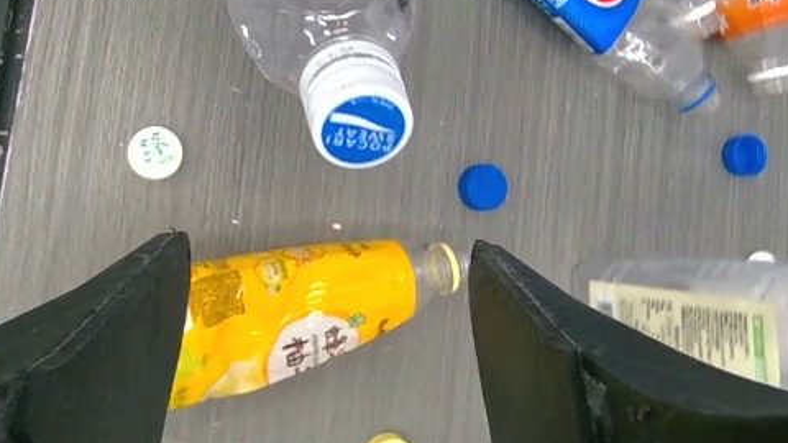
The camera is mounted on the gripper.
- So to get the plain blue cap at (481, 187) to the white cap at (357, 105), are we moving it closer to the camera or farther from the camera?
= closer
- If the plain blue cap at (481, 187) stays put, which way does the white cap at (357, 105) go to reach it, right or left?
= right
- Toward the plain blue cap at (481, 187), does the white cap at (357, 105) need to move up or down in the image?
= down
